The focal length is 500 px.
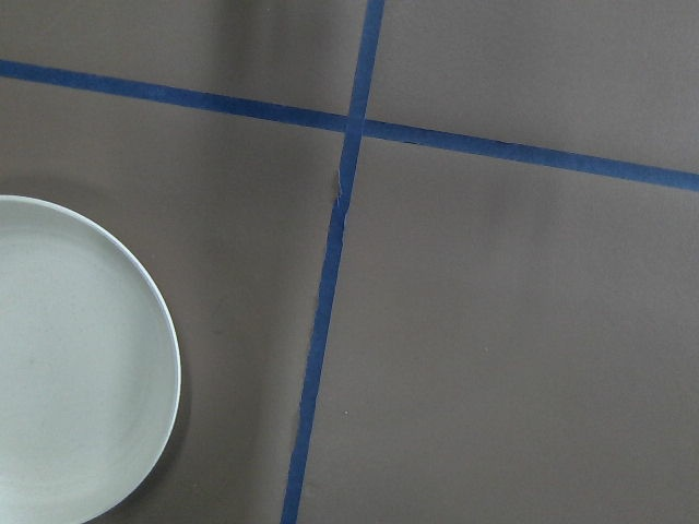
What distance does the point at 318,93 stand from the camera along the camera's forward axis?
0.304 meters

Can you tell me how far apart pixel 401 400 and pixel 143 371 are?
0.532 feet

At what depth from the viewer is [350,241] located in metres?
0.312

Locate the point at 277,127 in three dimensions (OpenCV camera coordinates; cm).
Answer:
(-4.4, -8.1, 30.6)

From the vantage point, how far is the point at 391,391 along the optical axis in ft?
1.050

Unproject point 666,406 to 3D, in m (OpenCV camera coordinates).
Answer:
(0.200, 0.093, 0.318)

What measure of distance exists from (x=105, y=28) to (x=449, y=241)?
0.802ft

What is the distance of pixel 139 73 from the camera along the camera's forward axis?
0.305 m

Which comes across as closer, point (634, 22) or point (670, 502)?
point (634, 22)

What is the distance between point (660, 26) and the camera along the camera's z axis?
29.7 centimetres

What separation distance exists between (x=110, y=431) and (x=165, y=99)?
210 millimetres

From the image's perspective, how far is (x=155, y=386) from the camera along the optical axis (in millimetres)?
311

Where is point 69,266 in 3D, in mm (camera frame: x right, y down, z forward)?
(-173, 4, 311)

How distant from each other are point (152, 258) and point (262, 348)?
90 mm

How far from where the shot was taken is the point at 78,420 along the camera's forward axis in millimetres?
322

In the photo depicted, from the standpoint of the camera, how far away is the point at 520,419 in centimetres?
32.0

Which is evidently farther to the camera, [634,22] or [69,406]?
[69,406]

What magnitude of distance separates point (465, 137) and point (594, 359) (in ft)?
0.527

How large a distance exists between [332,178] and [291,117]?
0.044 meters

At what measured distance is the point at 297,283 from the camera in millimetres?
315
